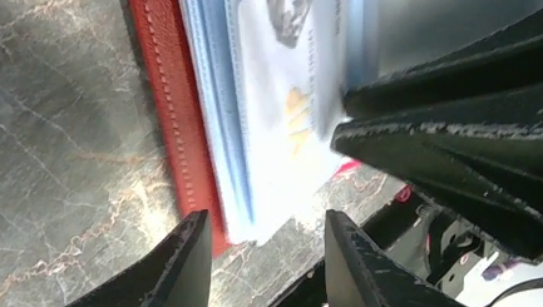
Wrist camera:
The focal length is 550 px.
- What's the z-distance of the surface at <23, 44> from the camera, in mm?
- About 127 mm from the camera.
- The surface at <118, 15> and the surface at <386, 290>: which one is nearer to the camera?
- The surface at <386, 290> is nearer.
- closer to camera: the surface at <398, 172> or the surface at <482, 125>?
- The surface at <482, 125>, it seems.
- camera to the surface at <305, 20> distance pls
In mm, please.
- Close to 170 mm.
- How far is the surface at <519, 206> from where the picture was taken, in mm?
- Close to 172 mm.
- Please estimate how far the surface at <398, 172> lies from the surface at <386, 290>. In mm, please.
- It's about 106 mm.
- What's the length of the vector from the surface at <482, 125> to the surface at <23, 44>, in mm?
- I get 122 mm.
